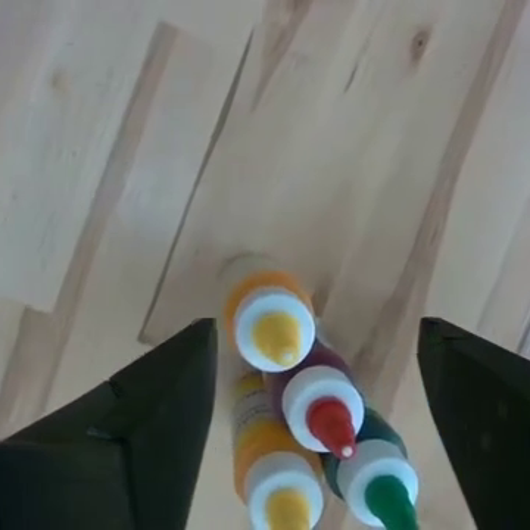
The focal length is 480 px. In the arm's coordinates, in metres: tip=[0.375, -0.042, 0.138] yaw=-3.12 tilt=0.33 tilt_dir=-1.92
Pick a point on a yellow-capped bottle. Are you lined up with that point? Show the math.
Yellow-capped bottle: pixel (267, 304)
Going straight down, the gripper lands at: (297, 312)
Offset right in the picture ≈ -0.010 m
Offset up in the picture ≈ 0.002 m
Picture right, in the arm's axes = (cos(yaw), sin(yaw)) = (cos(-3.12), sin(-3.12)) = (-1.000, -0.022)
Picture up, in the arm's axes = (-sin(yaw), cos(yaw)) = (0.022, -1.000)
Move = offset right × picture right + offset up × picture up = -0.010 × (-1.000, -0.022) + 0.002 × (0.022, -1.000) = (0.010, -0.002) m
Target = tip + move = (0.375, -0.042) + (0.010, -0.002) = (0.385, -0.044) m
Distance to move = √(0.010² + (-0.002)²) = 0.010 m
Lined up (within 0.02 m)? 0.010 < 0.02, so yes
